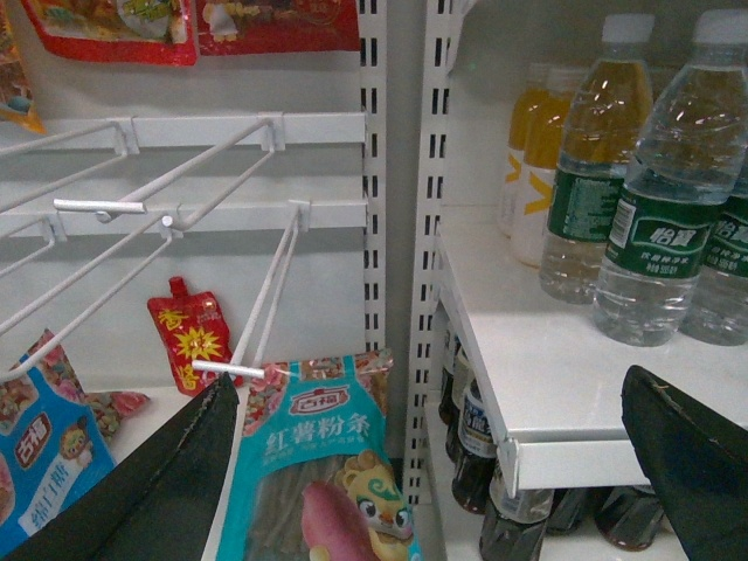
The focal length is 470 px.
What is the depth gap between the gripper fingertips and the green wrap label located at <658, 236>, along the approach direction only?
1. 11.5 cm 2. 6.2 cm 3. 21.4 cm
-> 3.
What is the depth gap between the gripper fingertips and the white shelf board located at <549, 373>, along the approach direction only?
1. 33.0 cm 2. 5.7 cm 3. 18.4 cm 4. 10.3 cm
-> 3.
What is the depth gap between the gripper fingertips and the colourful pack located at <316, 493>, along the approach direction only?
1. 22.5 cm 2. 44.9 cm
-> 1.
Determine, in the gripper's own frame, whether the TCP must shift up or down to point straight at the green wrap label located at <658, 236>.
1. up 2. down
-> 2.
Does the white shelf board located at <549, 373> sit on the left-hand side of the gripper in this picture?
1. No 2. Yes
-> 1.
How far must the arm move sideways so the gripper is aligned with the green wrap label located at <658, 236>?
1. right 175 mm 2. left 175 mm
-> 1.
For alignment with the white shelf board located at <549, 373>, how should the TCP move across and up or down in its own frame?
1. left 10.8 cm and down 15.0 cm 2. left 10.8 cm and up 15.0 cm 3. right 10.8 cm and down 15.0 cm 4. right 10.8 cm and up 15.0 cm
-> 3.
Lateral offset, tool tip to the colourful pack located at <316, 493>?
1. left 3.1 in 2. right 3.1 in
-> 1.
